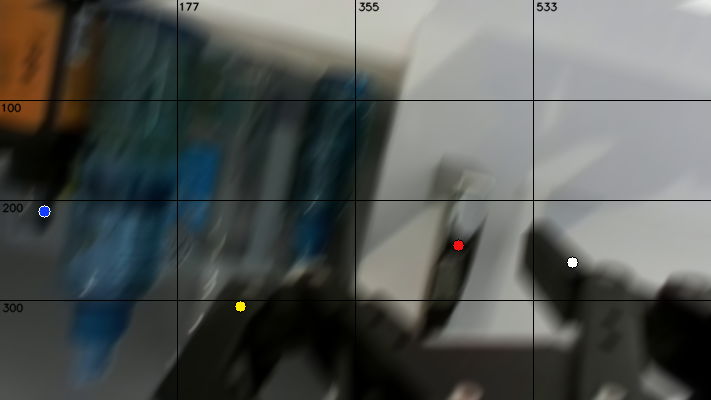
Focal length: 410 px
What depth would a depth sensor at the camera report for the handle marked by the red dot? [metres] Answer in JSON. {"estimate_m": 0.144}
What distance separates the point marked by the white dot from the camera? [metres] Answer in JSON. {"estimate_m": 0.130}
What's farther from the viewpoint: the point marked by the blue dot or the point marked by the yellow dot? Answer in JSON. {"estimate": "point marked by the blue dot"}
